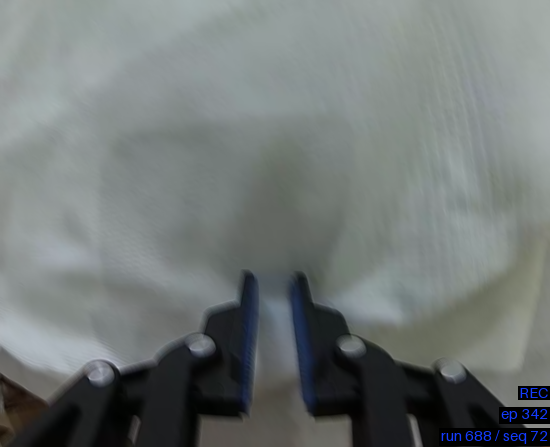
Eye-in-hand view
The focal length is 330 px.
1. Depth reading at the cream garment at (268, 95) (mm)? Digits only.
137
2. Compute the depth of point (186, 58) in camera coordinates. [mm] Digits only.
145
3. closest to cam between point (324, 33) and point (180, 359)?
point (180, 359)
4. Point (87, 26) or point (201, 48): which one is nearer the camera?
point (201, 48)
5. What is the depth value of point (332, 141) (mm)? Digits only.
132
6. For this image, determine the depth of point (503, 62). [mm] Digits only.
108
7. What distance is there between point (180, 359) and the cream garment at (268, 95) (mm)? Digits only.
111
